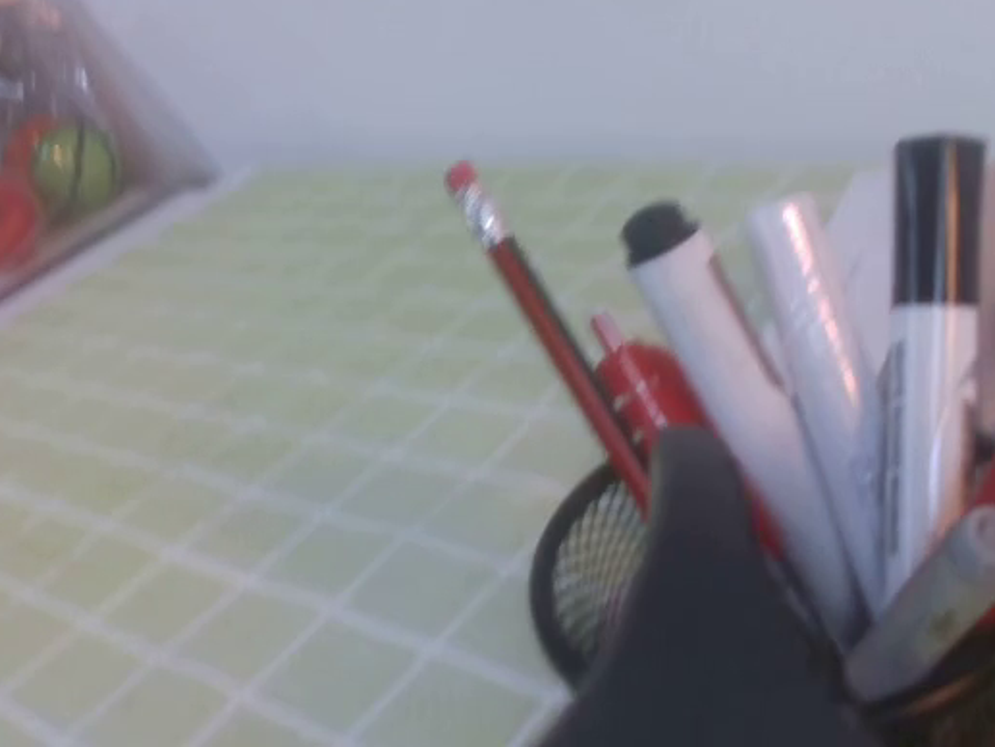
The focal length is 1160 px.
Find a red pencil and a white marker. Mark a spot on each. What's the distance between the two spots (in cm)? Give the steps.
Red pencil: pixel (623, 456), depth: about 23.5 cm
White marker: pixel (826, 359), depth: about 22.7 cm
Offset across the image: about 4.3 cm
Depth offset = 23.5 - 22.7 = 0.8 cm
Distance = sqrt(offset across the image^2 + depth offset^2) = sqrt(4.3^2 + 0.8^2) = 4.4 cm
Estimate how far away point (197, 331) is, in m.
0.66
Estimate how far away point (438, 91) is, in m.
0.78
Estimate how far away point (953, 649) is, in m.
0.18
